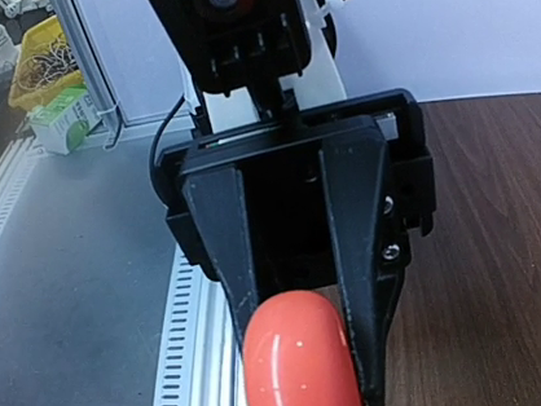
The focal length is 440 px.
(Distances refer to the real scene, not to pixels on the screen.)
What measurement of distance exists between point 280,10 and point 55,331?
503mm

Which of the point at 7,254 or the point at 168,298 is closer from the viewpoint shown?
the point at 168,298

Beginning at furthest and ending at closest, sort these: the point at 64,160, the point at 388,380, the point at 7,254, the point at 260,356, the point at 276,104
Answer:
the point at 64,160 → the point at 7,254 → the point at 388,380 → the point at 276,104 → the point at 260,356

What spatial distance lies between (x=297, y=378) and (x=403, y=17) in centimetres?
64.0

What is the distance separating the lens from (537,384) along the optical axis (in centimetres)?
32.9

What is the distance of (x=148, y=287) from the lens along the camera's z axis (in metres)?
0.499

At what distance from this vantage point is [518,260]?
0.425 metres

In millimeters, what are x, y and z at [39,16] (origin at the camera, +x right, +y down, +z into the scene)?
(-637, -500, 1010)

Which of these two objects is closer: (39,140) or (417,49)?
(417,49)

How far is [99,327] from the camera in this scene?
1.552 feet

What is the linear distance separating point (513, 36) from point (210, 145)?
2.183ft

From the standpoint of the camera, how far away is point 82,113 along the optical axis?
73.7 cm

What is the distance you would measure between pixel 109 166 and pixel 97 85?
14.0 cm

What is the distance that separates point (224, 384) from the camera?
40.1 cm

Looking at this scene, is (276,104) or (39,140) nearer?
(276,104)

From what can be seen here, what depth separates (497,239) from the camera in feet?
1.479

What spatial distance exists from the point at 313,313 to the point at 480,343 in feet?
1.195

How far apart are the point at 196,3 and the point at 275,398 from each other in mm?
92

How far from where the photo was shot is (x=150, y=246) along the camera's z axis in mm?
544

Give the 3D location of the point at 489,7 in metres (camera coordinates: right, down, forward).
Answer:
(0.336, -0.309, 0.577)

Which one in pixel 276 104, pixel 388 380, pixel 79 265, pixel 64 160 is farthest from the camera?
pixel 64 160

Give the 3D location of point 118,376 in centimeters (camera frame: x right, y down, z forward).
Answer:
(-16.5, 18.3, 42.5)

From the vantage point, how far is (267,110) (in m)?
0.154
